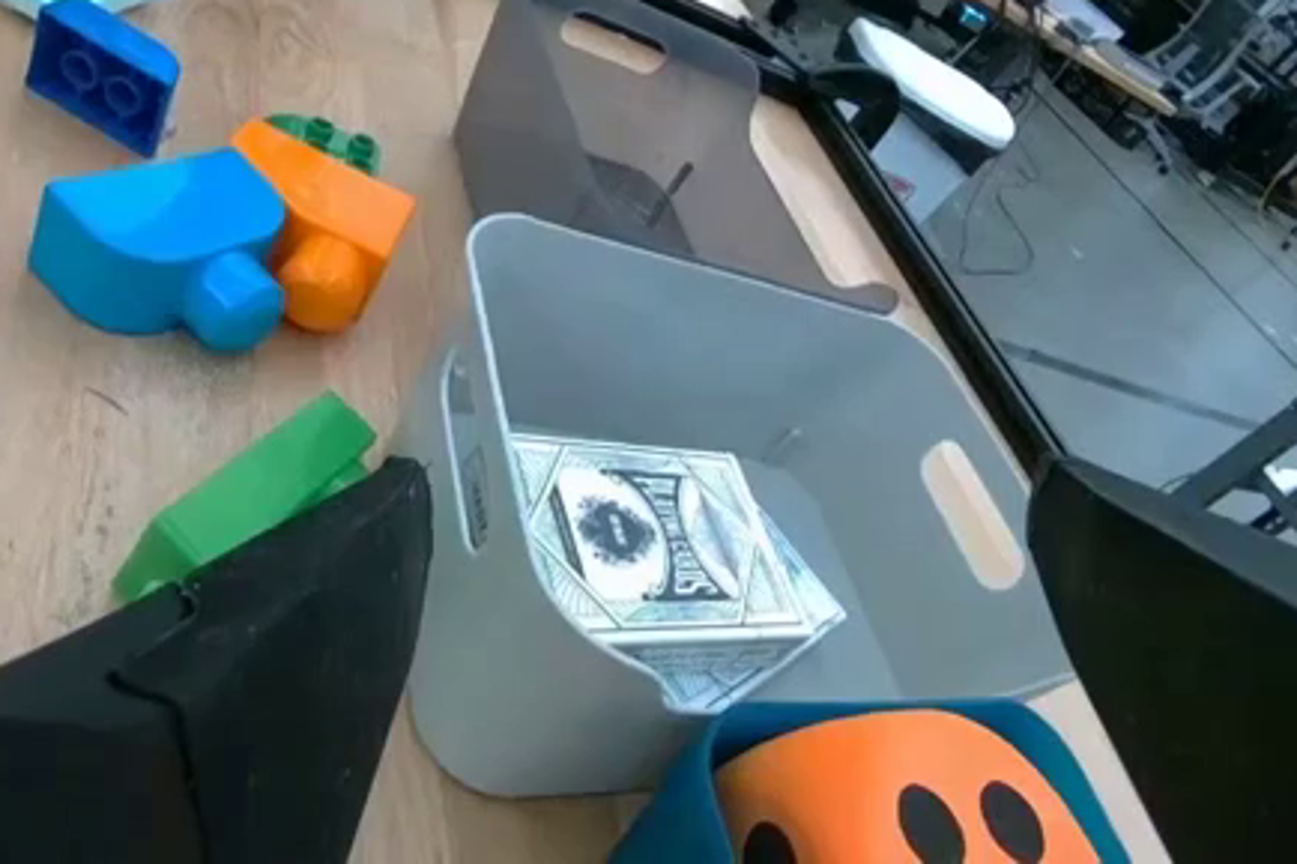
Q: Judging by the image, how wide do you think the blue brick seen at 103,70 is, in cm? Use a full sentence.
A: The real width of the blue brick seen at 103,70 is roughly 4.8 centimeters.
Q: I'm wondering how far the blue brick seen at 103,70 is from the grey bin seen at 620,345. Measure in cm. Use a full sentence.
A: The blue brick seen at 103,70 lies at a distance from the grey bin seen at 620,345 of about 19.5 centimeters.
Q: From this vantage point, how far off is the grey bin seen at 620,345, in cm? Use a full sentence.
A: In camera coordinates, the grey bin seen at 620,345 has a depth of 32.2 centimeters.
